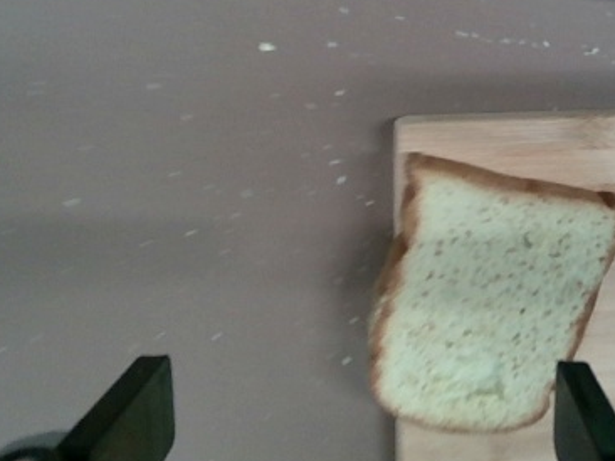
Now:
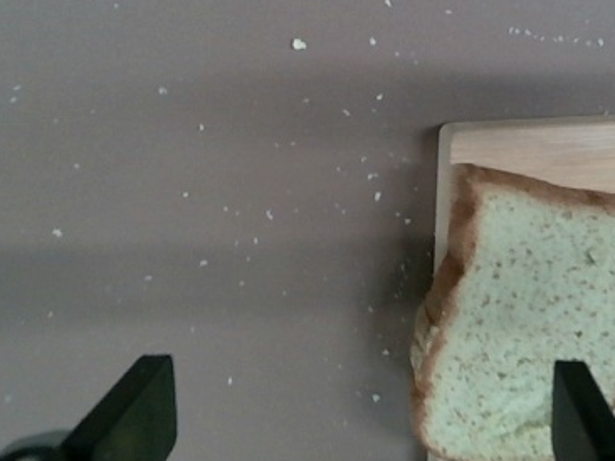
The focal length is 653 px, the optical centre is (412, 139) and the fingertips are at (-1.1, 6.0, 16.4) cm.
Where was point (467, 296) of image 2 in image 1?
[412, 270]
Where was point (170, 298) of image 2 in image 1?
[164, 261]
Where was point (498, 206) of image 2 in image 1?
[437, 190]
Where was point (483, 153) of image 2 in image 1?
[430, 143]
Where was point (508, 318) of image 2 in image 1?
[451, 292]
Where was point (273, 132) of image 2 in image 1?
[247, 122]
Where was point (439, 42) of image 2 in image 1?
[393, 45]
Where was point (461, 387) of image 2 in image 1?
[410, 353]
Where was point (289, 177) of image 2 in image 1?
[263, 161]
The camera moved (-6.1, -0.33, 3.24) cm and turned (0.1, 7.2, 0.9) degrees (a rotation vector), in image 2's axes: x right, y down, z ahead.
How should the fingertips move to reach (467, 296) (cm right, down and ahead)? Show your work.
In image 1: (412, 270)
Lens distortion: small
With the camera's turn undone = (412, 270) rotated by (-0.1, -7.2, -0.9) degrees = (332, 273)
Shift in x = 332 − 467 = -135 px
Pixels from centre = 332 − 412 = -80 px
Depth = (focal length × move right − pixels from centre × move ahead) / shift = (653 × (-6.1) − (-80) × 3.24) / (-135) = (-3983.3 − (-259.2)) / (-135) = -3724.1 / (-135) = 27.6 cm
Right of the camera = (x − centre x) × depth / focal length = (467 − 412) × 27.6 / 653 = 2.3 cm
Down from the camera = (y − centre y) × depth / focal length = (296 − 139) × 27.6 / 653 = 6.6 cm
Offset = (right, down, depth) − fingertips = (2.3, 6.6, 27.6) − (-1.1, 6.0, 16.4) = (3.4, 0.6, 11.2) cm
Would the fingertips close on that exact spot? no
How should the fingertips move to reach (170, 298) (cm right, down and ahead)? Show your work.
In image 1: (164, 261)
Lens distortion: small
With the camera's turn undone = (164, 261) rotated by (-0.1, -7.2, -0.9) degrees = (67, 274)
Shift in x = 67 − 170 = -103 px
Pixels from centre = 67 − 412 = -345 px
Depth = (focal length × move right − pixels from centre × move ahead) / shift = (653 × (-6.1) − (-345) × 3.24) / (-103) = (-3983.3 − (-1117.8)) / (-103) = -2865.5 / (-103) = 27.8 cm
Right of the camera = (x − centre x) × depth / focal length = (170 − 412) × 27.8 / 653 = -10.3 cm
Down from the camera = (y − centre y) × depth / focal length = (298 − 139) × 27.8 / 653 = 6.8 cm
Offset = (right, down, depth) − fingertips = (-10.3, 6.8, 27.8) − (-1.1, 6.0, 16.4) = (-9.2, 0.8, 11.4) cm
Would the fingertips close on that exact spot? no
